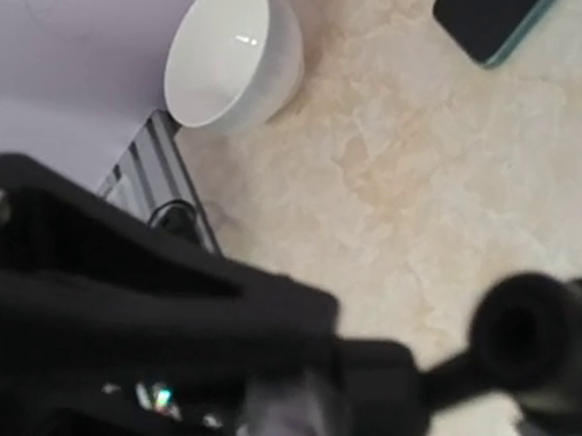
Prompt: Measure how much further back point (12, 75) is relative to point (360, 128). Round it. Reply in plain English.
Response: Around 0.13 m deeper.

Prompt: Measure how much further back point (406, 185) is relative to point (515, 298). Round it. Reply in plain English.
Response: Around 0.38 m deeper.

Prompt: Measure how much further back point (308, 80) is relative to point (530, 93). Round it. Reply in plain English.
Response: Around 0.15 m deeper.

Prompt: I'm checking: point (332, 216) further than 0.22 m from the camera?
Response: yes

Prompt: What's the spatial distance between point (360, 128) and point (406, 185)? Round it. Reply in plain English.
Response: 0.06 m or so.

